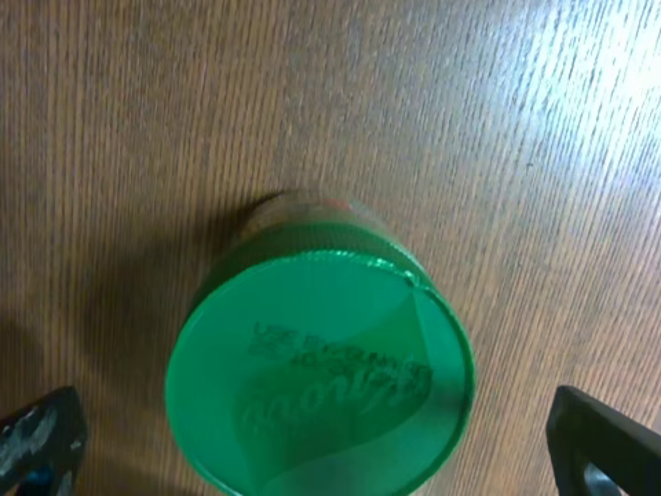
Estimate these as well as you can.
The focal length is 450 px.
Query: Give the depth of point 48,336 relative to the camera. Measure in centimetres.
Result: 17.4cm, roughly.
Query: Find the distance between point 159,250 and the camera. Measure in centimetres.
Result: 16.8cm from the camera.
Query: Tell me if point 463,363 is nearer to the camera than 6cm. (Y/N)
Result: N
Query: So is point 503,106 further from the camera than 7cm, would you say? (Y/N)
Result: Y
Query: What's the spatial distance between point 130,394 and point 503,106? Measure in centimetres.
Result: It's about 18.5cm.
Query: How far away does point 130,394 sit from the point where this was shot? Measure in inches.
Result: About 7.2in.
